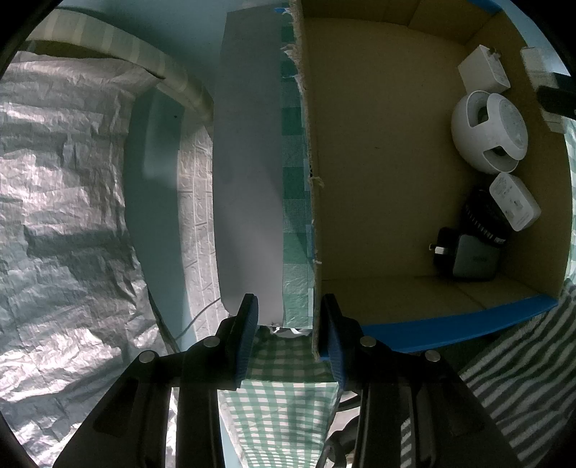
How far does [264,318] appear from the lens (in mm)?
219

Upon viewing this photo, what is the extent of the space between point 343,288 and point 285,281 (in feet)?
0.194

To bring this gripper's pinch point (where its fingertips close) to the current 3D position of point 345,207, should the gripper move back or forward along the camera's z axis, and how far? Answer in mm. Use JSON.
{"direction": "forward", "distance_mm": 53}

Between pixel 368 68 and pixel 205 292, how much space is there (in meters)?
0.675

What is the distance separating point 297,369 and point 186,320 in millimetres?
401

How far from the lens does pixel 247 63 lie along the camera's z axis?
0.170 meters

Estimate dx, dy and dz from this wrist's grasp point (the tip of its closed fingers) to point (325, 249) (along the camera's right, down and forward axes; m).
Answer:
(0.035, -0.030, 0.061)

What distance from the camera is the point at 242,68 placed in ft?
0.565

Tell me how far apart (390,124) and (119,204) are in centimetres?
35.9

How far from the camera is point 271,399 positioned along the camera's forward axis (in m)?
0.652

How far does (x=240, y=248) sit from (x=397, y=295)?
146 millimetres

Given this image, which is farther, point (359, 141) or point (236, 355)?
point (359, 141)

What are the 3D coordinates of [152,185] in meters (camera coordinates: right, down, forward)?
(-0.285, -0.123, 0.395)

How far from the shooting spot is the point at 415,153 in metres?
0.166

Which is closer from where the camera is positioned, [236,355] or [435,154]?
[236,355]

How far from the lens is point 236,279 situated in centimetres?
21.5

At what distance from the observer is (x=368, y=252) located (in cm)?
18.8

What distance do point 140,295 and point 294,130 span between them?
0.907 ft

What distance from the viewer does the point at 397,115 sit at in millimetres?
161

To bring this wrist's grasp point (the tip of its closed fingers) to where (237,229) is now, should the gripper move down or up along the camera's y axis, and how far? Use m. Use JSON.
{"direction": "up", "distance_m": 0.049}

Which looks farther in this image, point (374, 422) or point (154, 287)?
point (154, 287)

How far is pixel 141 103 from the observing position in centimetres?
25.7

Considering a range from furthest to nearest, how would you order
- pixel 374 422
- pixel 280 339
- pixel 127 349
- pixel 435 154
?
pixel 280 339 → pixel 127 349 → pixel 435 154 → pixel 374 422

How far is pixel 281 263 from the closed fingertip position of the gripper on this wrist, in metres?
0.077

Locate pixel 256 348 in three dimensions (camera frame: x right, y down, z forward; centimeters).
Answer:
(-11.4, 40.5, 77.7)

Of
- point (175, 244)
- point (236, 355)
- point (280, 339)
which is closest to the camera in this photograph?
point (236, 355)

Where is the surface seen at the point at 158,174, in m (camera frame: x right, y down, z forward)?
(-0.281, -0.153, 0.407)
